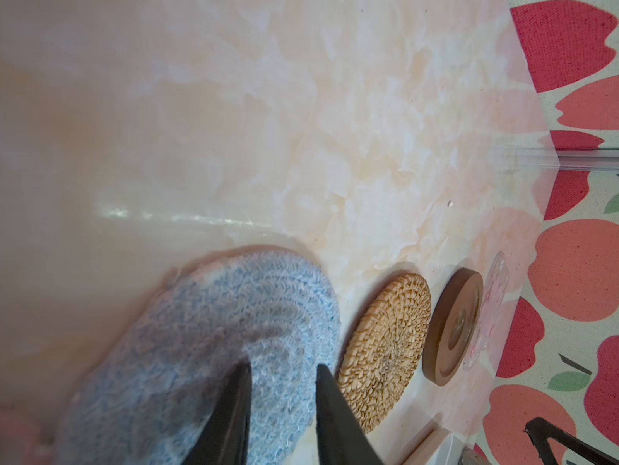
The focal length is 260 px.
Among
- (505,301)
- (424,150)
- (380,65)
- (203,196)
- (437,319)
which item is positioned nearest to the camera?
(203,196)

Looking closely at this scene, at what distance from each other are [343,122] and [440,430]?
0.361 metres

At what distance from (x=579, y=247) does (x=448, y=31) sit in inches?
24.71

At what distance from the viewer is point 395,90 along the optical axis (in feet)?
0.437

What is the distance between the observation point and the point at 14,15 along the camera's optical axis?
0.043 metres

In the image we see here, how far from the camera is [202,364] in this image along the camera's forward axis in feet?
0.285

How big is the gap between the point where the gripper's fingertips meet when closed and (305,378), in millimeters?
35

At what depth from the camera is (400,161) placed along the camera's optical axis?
15.1cm

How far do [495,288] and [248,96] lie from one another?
1.378 ft

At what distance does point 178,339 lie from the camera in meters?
0.080

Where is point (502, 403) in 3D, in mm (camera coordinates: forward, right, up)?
(628, 423, -355)

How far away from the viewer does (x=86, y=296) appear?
0.061 meters

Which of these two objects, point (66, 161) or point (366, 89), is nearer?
point (66, 161)

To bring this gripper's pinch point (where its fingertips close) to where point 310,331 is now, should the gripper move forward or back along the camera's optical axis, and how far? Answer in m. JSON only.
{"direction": "forward", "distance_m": 0.027}

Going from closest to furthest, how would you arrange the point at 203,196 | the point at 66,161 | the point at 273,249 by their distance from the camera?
the point at 66,161 → the point at 203,196 → the point at 273,249

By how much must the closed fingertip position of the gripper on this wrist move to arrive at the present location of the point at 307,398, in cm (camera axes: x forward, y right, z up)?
(3.4, 0.8, -2.7)

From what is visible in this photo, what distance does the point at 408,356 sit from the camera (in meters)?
0.208

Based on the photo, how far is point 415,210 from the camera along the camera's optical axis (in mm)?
177

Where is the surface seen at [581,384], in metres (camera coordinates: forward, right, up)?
(0.557, 0.514, -0.271)

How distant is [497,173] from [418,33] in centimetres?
20.2

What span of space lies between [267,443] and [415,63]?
18.7 cm

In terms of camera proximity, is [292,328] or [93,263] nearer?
[93,263]

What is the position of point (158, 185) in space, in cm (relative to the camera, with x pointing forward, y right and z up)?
(6.7, -4.2, 1.2)

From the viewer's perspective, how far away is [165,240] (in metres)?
0.071

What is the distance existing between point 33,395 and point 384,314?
6.01 inches

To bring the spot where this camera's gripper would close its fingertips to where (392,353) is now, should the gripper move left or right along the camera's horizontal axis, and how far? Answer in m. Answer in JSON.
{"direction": "right", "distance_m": 0.066}

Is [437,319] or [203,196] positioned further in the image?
[437,319]
